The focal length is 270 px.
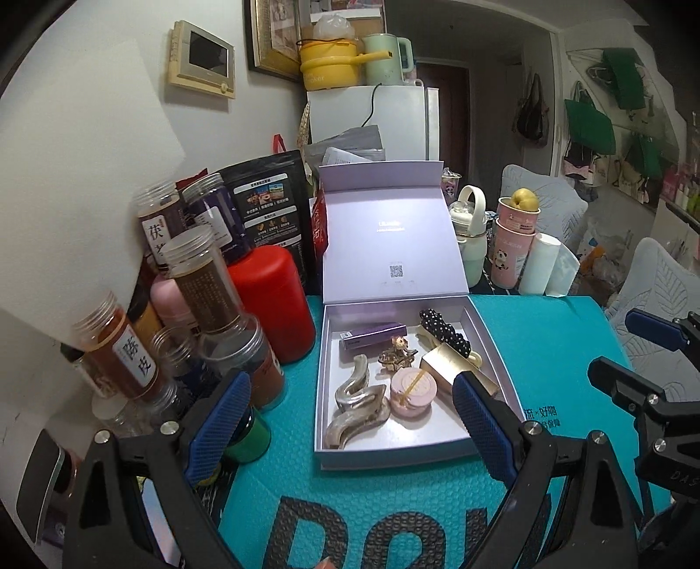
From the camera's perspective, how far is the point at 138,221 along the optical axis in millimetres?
241

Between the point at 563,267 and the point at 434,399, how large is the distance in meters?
0.374

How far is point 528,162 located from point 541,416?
241.8 centimetres

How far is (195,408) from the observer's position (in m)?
0.078

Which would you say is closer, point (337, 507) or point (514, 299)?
point (337, 507)

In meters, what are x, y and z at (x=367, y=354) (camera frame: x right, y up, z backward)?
(0.027, -0.084, -0.379)

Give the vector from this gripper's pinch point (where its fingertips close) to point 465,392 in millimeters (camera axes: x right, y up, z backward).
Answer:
(47, -4, 35)

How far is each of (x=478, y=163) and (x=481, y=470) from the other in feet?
12.082

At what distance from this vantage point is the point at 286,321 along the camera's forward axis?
0.342 meters

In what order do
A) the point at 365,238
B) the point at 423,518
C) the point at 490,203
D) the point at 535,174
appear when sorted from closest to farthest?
1. the point at 423,518
2. the point at 365,238
3. the point at 535,174
4. the point at 490,203

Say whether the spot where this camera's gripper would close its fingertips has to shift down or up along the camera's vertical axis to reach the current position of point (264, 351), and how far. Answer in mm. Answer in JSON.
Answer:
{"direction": "down", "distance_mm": 28}

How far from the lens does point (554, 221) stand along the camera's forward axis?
21.60 inches

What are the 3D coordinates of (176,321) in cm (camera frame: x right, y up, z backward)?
(-21.2, -3.1, -28.2)

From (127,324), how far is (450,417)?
366 millimetres

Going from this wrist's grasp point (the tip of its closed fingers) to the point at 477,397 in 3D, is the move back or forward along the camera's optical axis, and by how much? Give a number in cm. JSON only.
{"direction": "back", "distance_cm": 4.3}

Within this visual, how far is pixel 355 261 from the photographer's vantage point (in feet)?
1.351

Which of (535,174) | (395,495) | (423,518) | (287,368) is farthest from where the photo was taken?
(535,174)

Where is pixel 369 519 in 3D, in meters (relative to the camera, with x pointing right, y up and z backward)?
(0.022, -0.225, -0.202)

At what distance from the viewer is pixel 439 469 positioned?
23.9 cm

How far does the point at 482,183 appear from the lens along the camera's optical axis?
287.9cm

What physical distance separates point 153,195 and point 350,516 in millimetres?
406

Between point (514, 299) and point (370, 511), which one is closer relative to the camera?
point (370, 511)

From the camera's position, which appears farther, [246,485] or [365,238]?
[365,238]

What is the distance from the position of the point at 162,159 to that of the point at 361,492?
493 mm

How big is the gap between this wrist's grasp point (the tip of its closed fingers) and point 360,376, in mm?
191

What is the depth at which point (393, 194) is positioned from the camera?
1.503 feet

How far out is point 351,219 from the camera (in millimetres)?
441
